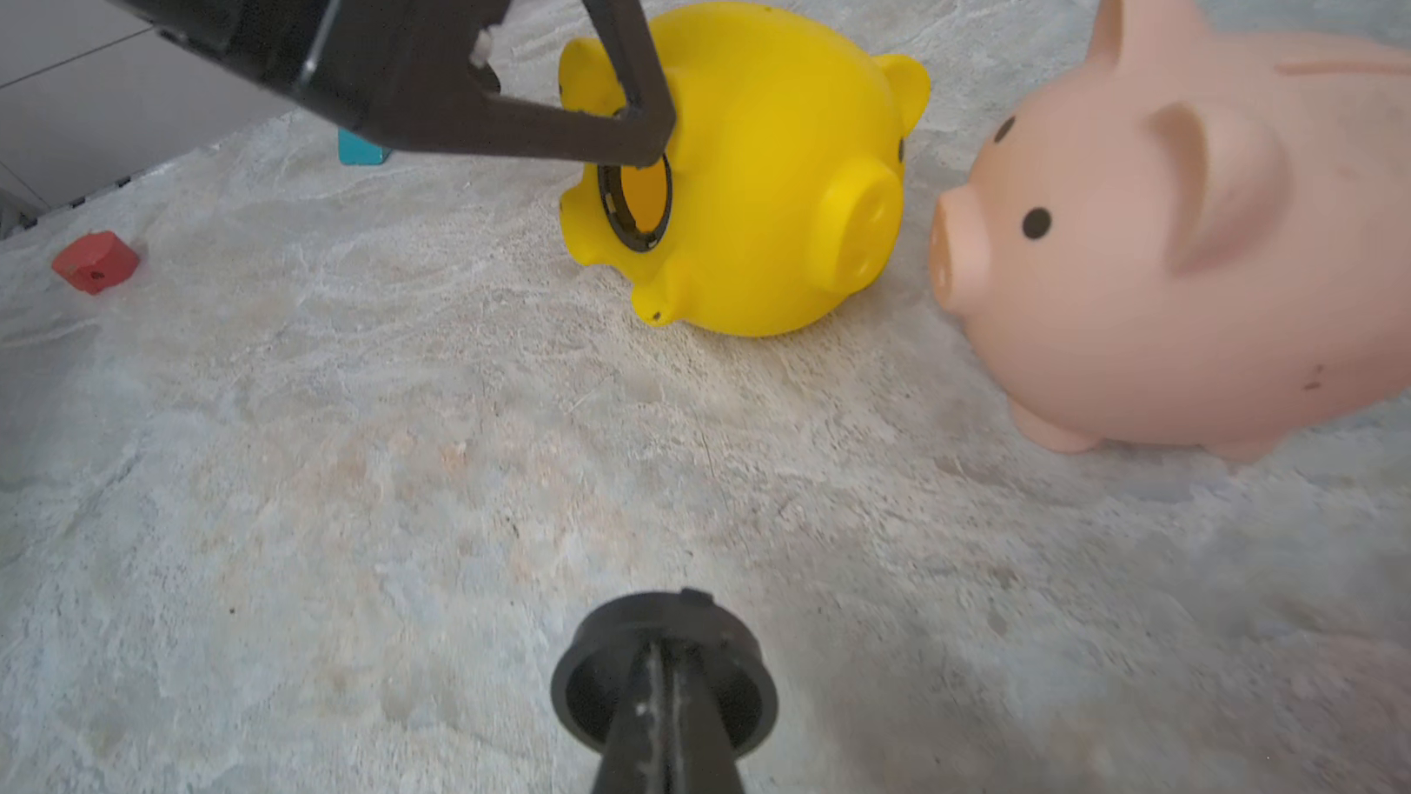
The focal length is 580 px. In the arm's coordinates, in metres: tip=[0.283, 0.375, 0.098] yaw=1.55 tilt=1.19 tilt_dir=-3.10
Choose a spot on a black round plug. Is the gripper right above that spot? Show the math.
Black round plug: at (586, 675)
Spot straight below the gripper: (707, 762)
Error right in the image ~ -0.013 m
Error up in the image ~ 0.000 m
Image right, in the arm's axes = (cos(yaw), sin(yaw)) = (cos(1.55), sin(1.55)) = (0.021, 1.000)
Image up, in the arm's axes = (-sin(yaw), cos(yaw)) = (-1.000, 0.021)
Move = error right * image right + error up * image up = -0.013 * (0.021, 1.000) + 0.000 * (-1.000, 0.021) = (0.000, -0.013) m
New position = tip + move = (0.283, 0.375) + (0.000, -0.013) = (0.283, 0.362) m
Distance to move = sqrt(0.000**2 + (-0.013)**2) = 0.013 m
Lined up (within 0.02 m)? 0.013 < 0.02, so yes
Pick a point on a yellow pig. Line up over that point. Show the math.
Yellow pig: at (768, 174)
Spot straight below the gripper: (707, 762)
Error right in the image ~ 0.029 m
Error up in the image ~ 0.121 m
Image right, in the arm's axes = (cos(yaw), sin(yaw)) = (cos(1.55), sin(1.55)) = (0.021, 1.000)
Image up, in the arm's axes = (-sin(yaw), cos(yaw)) = (-1.000, 0.021)
Move = error right * image right + error up * image up = 0.029 * (0.021, 1.000) + 0.121 * (-1.000, 0.021) = (-0.120, 0.032) m
New position = tip + move = (0.283, 0.375) + (-0.120, 0.032) = (0.163, 0.407) m
Distance to move = sqrt((-0.120)**2 + 0.032**2) = 0.124 m
Lined up already (within 0.02 m)? 0.124 >= 0.02, so no
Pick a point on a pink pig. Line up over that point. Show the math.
Pink pig: at (1209, 256)
Spot straight below the gripper: (707, 762)
Error right in the image ~ 0.117 m
Error up in the image ~ 0.070 m
Image right, in the arm's axes = (cos(yaw), sin(yaw)) = (cos(1.55), sin(1.55)) = (0.021, 1.000)
Image up, in the arm's axes = (-sin(yaw), cos(yaw)) = (-1.000, 0.021)
Move = error right * image right + error up * image up = 0.117 * (0.021, 1.000) + 0.070 * (-1.000, 0.021) = (-0.068, 0.118) m
New position = tip + move = (0.283, 0.375) + (-0.068, 0.118) = (0.215, 0.493) m
Distance to move = sqrt((-0.068)**2 + 0.118**2) = 0.136 m
Lined up already (within 0.02 m)? 0.136 >= 0.02, so no
